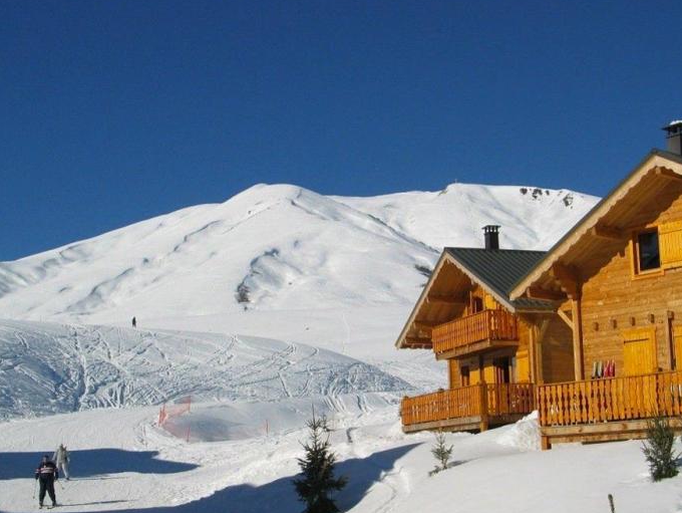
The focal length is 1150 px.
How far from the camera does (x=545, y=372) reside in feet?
105

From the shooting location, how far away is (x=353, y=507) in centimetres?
2317

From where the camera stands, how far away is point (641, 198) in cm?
2529

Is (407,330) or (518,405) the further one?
(407,330)

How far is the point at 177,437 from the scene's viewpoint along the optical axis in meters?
44.2

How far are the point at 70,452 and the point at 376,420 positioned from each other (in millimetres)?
11772

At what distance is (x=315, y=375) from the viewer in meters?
66.5

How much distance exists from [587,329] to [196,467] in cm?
1513

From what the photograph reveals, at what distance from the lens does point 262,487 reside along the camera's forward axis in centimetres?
2812

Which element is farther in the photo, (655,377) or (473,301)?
(473,301)

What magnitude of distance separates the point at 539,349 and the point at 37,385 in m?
35.4

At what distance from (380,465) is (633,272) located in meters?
7.25

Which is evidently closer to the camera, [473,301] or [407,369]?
[473,301]

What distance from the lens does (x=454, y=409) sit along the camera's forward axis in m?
31.8

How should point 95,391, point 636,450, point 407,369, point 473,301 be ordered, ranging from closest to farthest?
point 636,450
point 473,301
point 95,391
point 407,369

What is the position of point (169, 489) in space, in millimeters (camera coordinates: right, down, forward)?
(-4607, 6269, 30960)

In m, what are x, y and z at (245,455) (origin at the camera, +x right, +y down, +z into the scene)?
(-3.12, 6.46, 37.43)

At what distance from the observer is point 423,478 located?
23.9 meters

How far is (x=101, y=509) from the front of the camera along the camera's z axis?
27.7 m

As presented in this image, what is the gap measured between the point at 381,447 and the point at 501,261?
8311mm

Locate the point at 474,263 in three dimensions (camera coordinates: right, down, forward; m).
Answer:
(4.01, 0.21, 34.55)

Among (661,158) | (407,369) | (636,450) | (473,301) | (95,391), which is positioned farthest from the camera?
(407,369)

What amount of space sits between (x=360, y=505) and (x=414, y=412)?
443 inches
